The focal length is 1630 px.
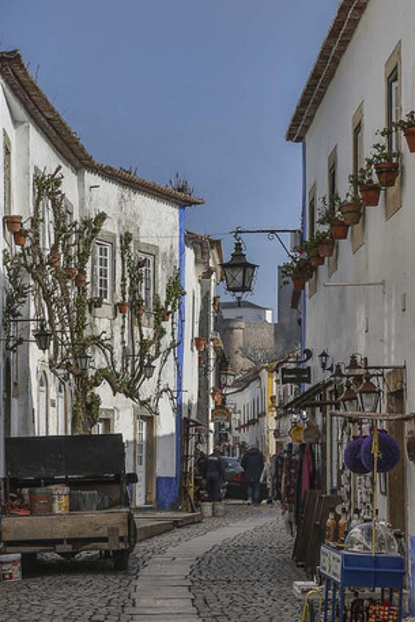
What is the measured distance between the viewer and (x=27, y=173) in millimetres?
26796

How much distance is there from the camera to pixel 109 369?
1257 inches

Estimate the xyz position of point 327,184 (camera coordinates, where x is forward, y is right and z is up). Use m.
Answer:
(23.63, 1.73, 1.82)

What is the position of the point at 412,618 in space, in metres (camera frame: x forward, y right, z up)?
(15.64, 1.98, -2.96)

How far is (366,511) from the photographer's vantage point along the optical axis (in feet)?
51.4

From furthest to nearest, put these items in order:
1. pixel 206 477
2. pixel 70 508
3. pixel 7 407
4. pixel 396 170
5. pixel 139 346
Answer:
1. pixel 206 477
2. pixel 139 346
3. pixel 7 407
4. pixel 70 508
5. pixel 396 170

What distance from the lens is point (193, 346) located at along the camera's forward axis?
43.1 m

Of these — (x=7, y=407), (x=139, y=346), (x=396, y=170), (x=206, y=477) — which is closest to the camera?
(x=396, y=170)

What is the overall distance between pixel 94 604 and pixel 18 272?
32.4 ft

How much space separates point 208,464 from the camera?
4059cm

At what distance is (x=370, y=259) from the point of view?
740 inches

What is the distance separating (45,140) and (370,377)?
1320 cm

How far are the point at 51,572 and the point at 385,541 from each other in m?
10.2

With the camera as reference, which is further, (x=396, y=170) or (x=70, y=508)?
(x=70, y=508)

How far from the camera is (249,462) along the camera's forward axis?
45396 mm

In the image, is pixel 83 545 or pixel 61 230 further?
pixel 61 230

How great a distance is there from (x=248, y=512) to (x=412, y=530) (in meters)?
23.5

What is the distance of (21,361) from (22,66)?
508 centimetres

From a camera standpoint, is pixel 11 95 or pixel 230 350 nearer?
pixel 11 95

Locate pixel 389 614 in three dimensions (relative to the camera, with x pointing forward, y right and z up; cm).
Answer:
(1035, 116, -193)

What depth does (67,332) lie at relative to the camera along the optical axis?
28781 mm

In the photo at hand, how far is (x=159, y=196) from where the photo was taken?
36340 millimetres

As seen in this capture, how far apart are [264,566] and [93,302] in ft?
31.5
